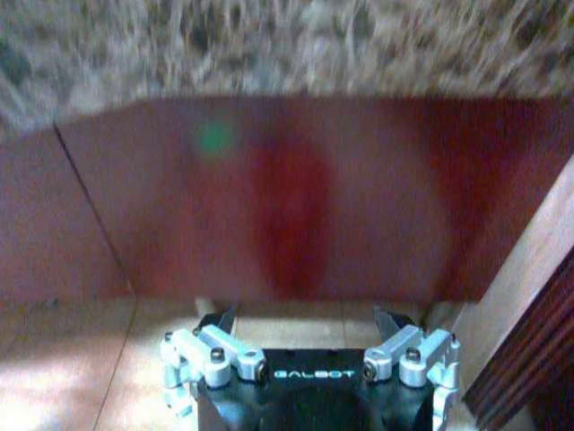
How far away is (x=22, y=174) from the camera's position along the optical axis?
1.459ft

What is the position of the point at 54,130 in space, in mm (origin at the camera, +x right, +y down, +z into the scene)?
(-330, -96, 406)

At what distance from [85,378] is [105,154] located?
18.24 inches

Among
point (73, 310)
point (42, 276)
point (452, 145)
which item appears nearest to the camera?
point (452, 145)

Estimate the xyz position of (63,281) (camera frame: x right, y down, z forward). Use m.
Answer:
(-0.450, 0.089, 0.576)

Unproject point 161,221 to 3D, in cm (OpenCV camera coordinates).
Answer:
(-21.7, 0.0, 49.7)

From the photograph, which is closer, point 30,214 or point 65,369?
point 30,214

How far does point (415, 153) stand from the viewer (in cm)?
42.2

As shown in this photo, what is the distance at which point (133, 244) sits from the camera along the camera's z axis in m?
0.525

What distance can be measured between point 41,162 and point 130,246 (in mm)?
161

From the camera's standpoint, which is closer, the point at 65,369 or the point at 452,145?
the point at 452,145

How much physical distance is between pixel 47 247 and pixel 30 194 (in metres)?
0.095

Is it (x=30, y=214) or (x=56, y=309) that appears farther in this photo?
(x=56, y=309)

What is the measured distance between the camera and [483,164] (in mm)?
430

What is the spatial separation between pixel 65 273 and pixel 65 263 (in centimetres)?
2.5

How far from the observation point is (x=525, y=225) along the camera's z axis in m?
0.506

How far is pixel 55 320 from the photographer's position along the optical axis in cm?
74.1

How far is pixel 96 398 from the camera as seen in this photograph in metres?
0.647

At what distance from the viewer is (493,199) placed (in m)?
0.471

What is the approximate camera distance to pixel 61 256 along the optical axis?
54.0 centimetres

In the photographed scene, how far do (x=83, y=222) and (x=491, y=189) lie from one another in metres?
0.676

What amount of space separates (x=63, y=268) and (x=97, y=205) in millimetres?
168

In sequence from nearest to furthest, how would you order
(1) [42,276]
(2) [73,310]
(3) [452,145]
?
(3) [452,145]
(1) [42,276]
(2) [73,310]
